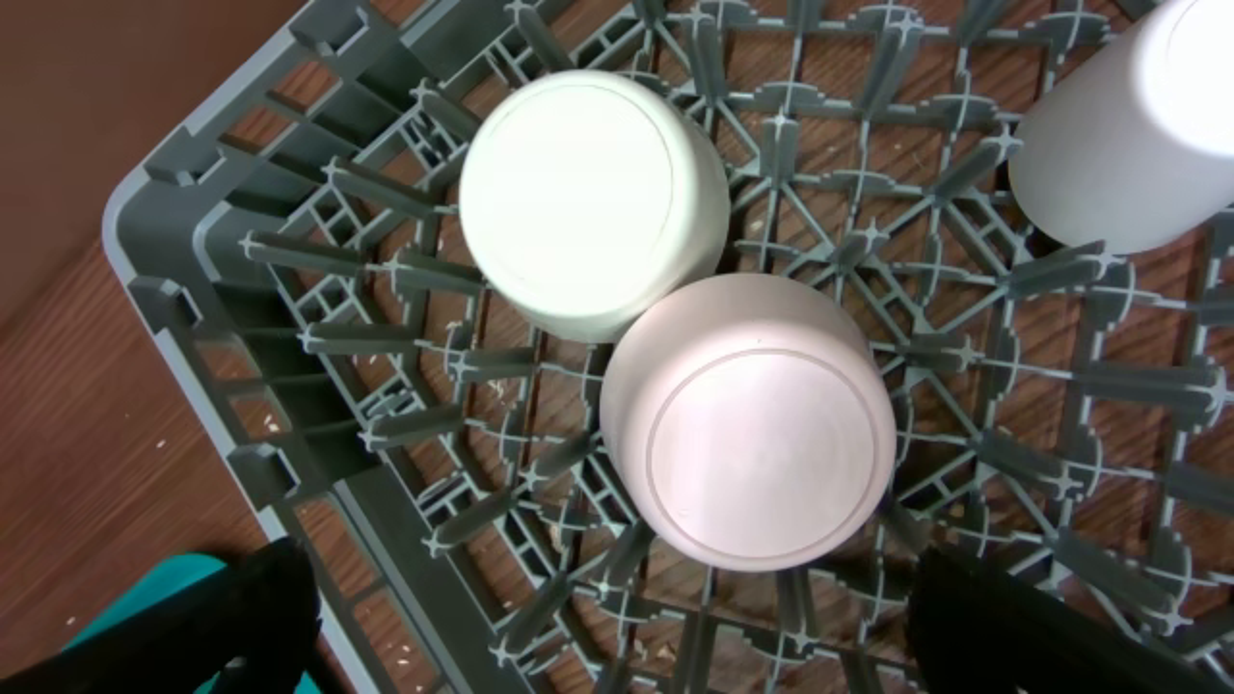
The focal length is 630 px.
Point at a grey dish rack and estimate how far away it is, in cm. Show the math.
Position in the image: (290, 253)
Opposite edges: (159, 346), (1207, 346)
Size in the image = 1207 − 159 = 1048 px
Real size ≈ 46.0 cm
Distance = focal length × real size ÷ size in the image = 630 × 46.0 ÷ 1048 = 27.7 cm
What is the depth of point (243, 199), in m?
0.329
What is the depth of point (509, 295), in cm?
25.3
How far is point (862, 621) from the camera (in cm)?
29.9
